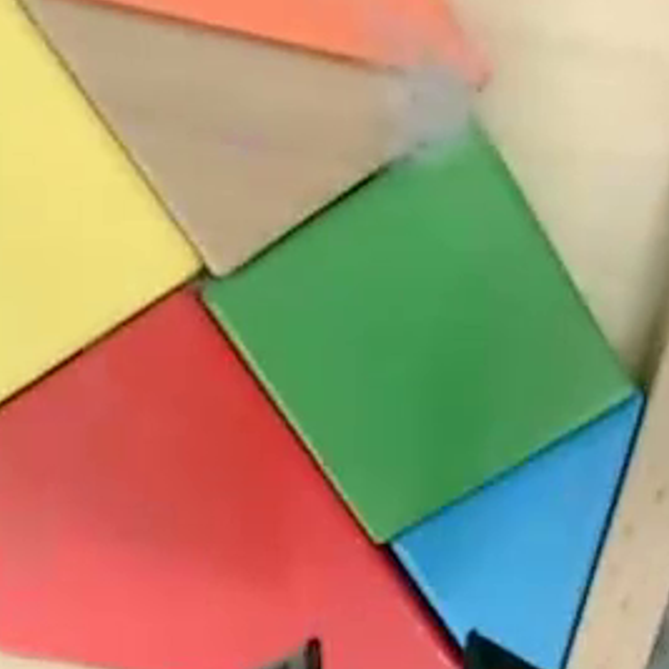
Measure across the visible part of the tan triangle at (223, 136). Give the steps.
Real size ≈ 2.1 cm
Endpoints: (200, 253), (243, 39)
Size in pixels = √((243 - 200)² + (253 - 39)²) = 218 px
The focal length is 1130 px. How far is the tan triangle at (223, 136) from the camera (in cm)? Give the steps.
Depth = focal length · real size / size in pixels = 1130 · 2.1 / 218 = 10.9 cm
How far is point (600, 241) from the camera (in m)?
0.121
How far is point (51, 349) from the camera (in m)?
0.121
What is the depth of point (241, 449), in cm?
12.9
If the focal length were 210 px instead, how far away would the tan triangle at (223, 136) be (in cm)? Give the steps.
Depth = focal length · real size / size in pixels = 210 · 2.1 / 218 = 2.0 cm
